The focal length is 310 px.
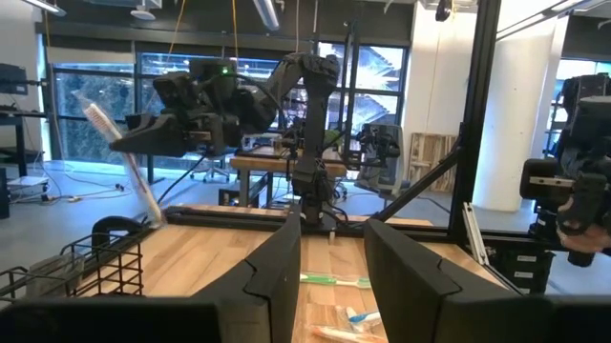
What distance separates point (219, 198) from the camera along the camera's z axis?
8.589 feet

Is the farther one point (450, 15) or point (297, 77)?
point (450, 15)

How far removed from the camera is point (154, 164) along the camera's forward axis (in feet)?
13.756

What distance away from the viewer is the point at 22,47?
389.2 cm

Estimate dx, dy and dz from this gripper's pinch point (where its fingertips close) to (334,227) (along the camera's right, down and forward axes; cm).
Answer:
(5.6, 11.0, 64.9)

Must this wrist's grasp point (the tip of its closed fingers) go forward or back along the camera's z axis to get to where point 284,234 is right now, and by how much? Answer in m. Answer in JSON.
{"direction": "back", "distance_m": 0.018}

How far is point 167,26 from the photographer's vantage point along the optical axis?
161.04 inches

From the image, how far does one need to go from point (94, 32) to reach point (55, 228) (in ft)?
9.331

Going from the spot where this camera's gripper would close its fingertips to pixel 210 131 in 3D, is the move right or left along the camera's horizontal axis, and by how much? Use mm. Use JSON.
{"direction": "left", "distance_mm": 136}

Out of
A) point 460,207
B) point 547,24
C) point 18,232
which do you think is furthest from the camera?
point 547,24

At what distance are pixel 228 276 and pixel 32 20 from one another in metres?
5.661

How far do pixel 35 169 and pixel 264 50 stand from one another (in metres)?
3.217

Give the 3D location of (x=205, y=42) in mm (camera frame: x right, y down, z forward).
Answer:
(-1361, -1770, 4116)

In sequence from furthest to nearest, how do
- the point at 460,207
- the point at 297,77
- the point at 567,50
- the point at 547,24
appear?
1. the point at 567,50
2. the point at 547,24
3. the point at 460,207
4. the point at 297,77

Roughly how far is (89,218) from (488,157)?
4.479 meters

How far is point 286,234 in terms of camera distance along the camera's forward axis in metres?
0.091

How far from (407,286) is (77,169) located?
17.438 feet

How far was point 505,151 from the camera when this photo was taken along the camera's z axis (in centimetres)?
372.0

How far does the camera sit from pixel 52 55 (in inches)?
161.74

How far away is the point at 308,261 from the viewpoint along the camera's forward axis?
612 mm

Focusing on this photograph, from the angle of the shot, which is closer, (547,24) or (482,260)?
(482,260)

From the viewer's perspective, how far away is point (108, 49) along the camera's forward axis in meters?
4.130

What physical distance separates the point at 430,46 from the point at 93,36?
4.576 m

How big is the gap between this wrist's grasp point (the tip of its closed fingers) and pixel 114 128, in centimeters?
36.0

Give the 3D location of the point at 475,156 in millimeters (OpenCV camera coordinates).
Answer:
(394, -42, 720)

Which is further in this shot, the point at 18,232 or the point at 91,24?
the point at 91,24

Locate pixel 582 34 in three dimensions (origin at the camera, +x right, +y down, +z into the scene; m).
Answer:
(3.524, -1.791, 3.923)
